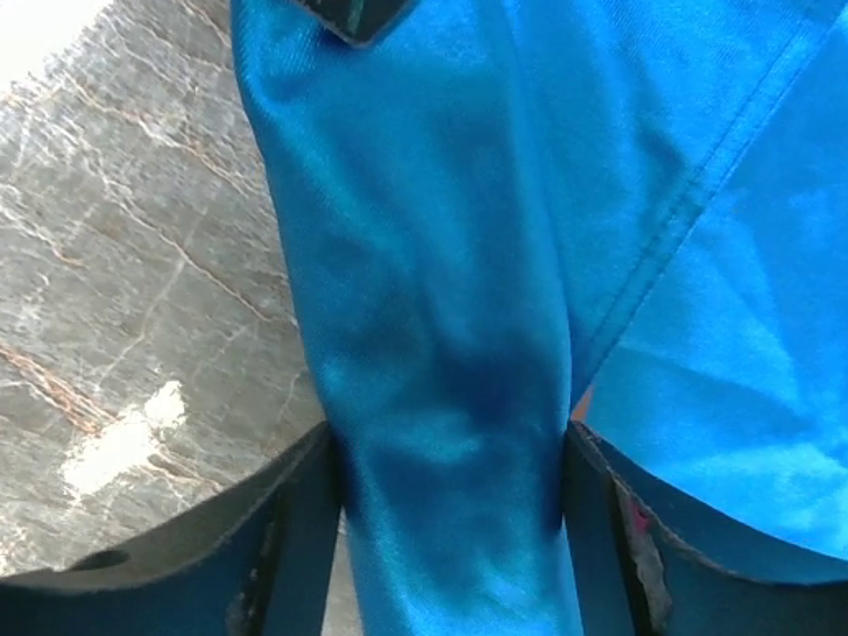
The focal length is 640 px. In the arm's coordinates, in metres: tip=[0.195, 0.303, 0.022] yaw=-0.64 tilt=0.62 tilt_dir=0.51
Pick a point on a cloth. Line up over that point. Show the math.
Cloth: pixel (679, 171)
Spot straight below the gripper: (450, 436)
Gap right in the picture ≈ 0.055 m
Gap up in the picture ≈ 0.058 m
Picture right, in the arm's axes = (cos(yaw), sin(yaw)) = (cos(-0.64), sin(-0.64)) = (0.802, -0.597)
Picture up, in the arm's axes = (-sin(yaw), cos(yaw)) = (0.597, 0.802)
Move = gap right * picture right + gap up * picture up = 0.055 * (0.802, -0.597) + 0.058 * (0.597, 0.802) = (0.079, 0.014) m
Goal = tip + move = (0.195, 0.303) + (0.079, 0.014) = (0.274, 0.317) m
Length of the move = sqrt(0.079^2 + 0.014^2) = 0.080 m
Lined up before moving (within 0.02 m)? 0.080 >= 0.02, so no
